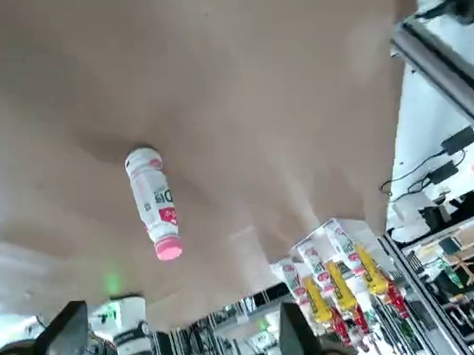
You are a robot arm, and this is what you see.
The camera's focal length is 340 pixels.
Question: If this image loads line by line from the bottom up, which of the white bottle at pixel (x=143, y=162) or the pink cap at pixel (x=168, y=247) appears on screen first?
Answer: the pink cap

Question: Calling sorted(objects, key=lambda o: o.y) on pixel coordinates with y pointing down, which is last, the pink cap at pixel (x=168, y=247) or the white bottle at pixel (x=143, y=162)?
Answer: the pink cap

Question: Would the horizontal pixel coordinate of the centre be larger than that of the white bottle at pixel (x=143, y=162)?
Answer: yes

